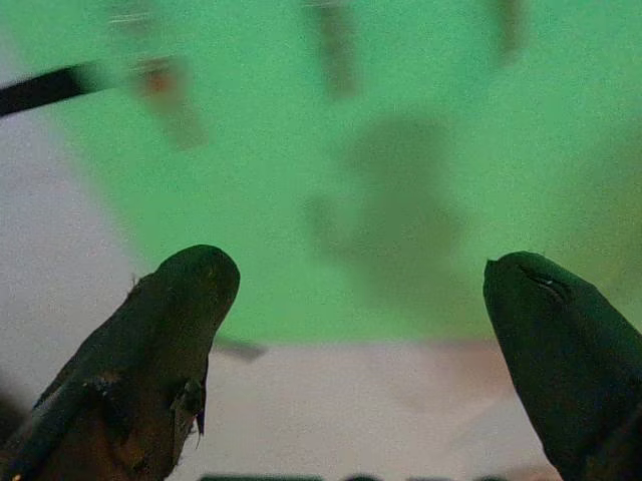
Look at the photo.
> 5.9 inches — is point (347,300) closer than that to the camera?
no
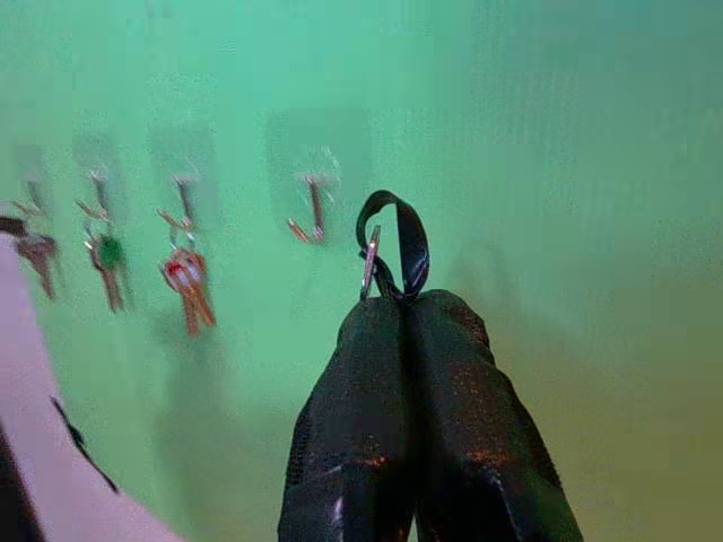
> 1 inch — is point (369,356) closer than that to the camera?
no
